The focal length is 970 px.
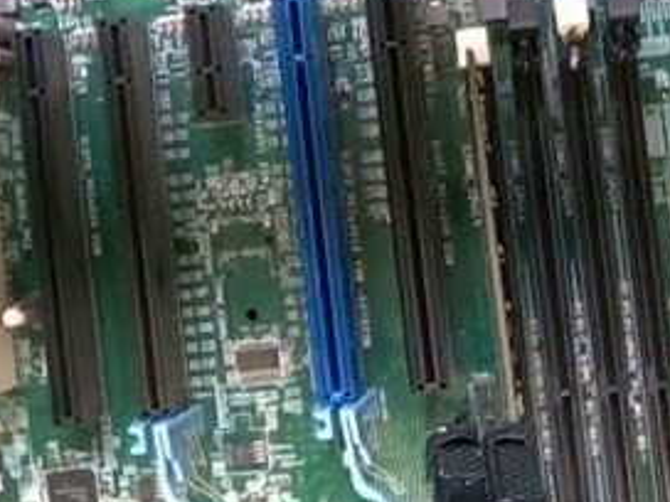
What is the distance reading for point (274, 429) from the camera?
0.735 feet

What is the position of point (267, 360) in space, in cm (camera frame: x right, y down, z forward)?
(-1.5, 2.4, 22.2)

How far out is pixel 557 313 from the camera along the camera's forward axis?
20.8cm

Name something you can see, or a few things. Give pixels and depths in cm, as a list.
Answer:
- pale strip [493, 232]: 21.0 cm

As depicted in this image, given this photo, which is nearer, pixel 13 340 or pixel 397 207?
pixel 397 207

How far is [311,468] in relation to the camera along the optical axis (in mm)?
223

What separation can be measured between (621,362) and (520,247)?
3.3cm

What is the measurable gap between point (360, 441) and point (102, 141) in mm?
91

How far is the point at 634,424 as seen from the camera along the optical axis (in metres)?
0.21

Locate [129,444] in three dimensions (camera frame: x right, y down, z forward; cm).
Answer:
(-4.7, 4.4, 23.1)

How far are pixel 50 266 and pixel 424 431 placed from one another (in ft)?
0.30

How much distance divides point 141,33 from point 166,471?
3.82 inches

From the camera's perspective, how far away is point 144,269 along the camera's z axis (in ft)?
0.71

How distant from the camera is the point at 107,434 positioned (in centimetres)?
23.2

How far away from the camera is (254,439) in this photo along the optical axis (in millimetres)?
225

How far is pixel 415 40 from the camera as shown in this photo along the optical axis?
0.21 metres
